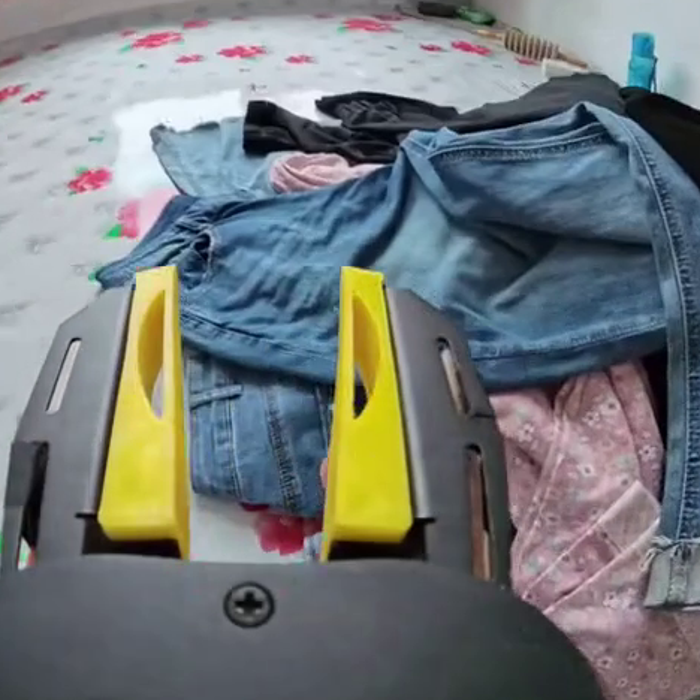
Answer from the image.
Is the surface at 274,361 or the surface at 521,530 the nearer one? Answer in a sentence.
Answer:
For the surface at 274,361 versus the surface at 521,530, closer to the camera is the surface at 521,530.
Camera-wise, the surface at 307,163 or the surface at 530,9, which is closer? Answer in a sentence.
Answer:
Comparing how far the surface at 307,163 and the surface at 530,9 are from the camera, the nearer is the surface at 307,163.
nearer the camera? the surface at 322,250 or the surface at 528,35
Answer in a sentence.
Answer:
Between the surface at 322,250 and the surface at 528,35, the one that comes first in depth is the surface at 322,250.
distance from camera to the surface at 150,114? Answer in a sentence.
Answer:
The depth of the surface at 150,114 is 0.696m.
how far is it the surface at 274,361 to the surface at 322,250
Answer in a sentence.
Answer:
The straight-line distance between the surface at 274,361 and the surface at 322,250 is 0.141m.
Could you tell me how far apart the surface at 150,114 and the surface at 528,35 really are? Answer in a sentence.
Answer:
Going straight from the surface at 150,114 to the surface at 528,35 covers 1.373m.
